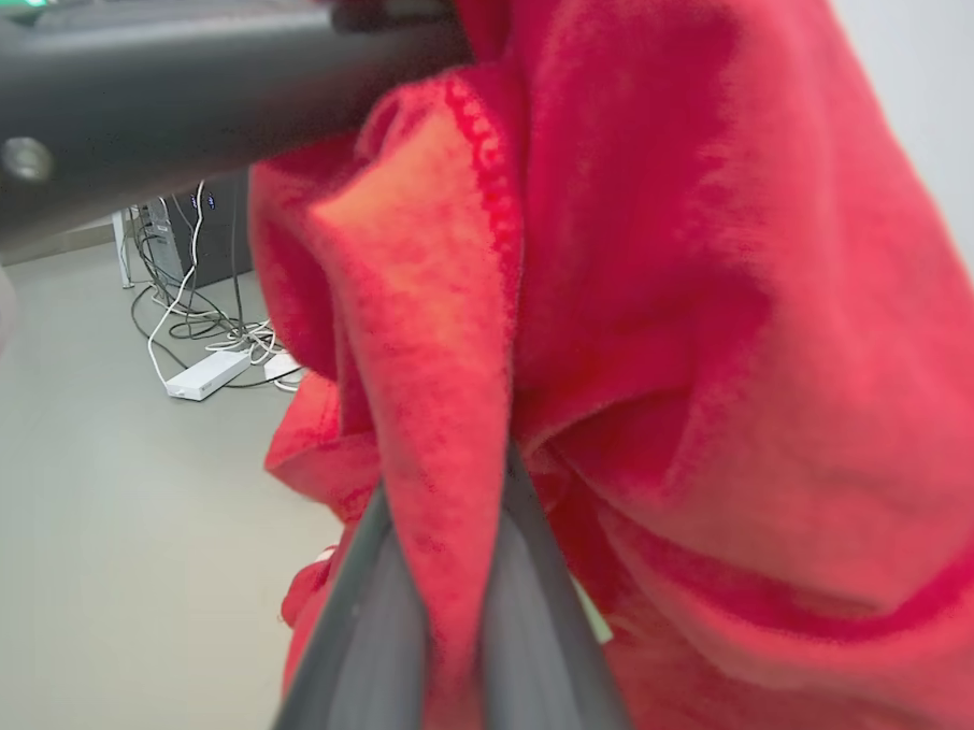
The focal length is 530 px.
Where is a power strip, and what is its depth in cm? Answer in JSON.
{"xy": [221, 367], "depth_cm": 127.4}
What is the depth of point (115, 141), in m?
0.065
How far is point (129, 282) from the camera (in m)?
1.886
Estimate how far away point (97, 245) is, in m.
2.305
